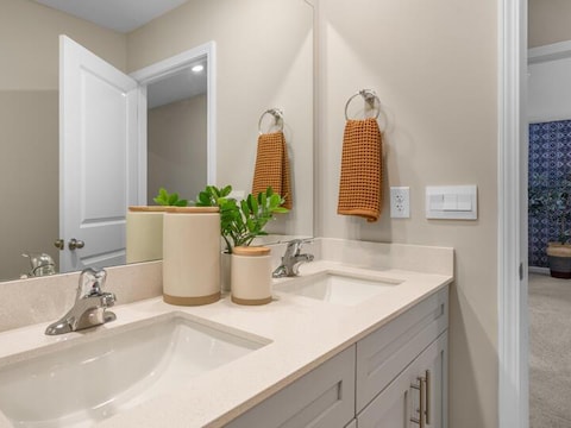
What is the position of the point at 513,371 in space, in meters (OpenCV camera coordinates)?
(0.69, 0.48, 1.24)

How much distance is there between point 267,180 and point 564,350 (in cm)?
261

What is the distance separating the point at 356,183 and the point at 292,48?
2.05ft

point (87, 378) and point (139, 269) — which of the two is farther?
point (139, 269)

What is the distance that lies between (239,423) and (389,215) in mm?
1087

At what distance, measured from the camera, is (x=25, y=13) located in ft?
2.33

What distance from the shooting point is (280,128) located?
1.50 metres

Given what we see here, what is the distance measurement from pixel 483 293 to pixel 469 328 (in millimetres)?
127

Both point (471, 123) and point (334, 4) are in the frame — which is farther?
point (334, 4)

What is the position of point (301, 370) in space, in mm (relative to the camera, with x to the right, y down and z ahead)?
(22, 235, 577)

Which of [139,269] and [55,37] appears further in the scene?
[139,269]

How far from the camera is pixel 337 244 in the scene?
5.12ft

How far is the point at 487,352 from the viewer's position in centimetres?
127

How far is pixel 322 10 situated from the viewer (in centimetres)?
160

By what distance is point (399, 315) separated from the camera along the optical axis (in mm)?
922

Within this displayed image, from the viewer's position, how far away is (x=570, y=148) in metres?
5.37

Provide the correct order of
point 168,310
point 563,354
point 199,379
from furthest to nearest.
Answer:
point 563,354
point 168,310
point 199,379

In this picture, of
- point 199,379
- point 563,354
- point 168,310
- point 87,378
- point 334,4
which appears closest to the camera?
point 199,379

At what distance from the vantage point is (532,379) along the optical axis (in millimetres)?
2336

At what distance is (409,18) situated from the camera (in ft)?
4.55

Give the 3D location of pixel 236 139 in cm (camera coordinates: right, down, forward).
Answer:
(-18, -26, 132)

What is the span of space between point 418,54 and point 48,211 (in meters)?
1.26

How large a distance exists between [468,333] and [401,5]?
115cm
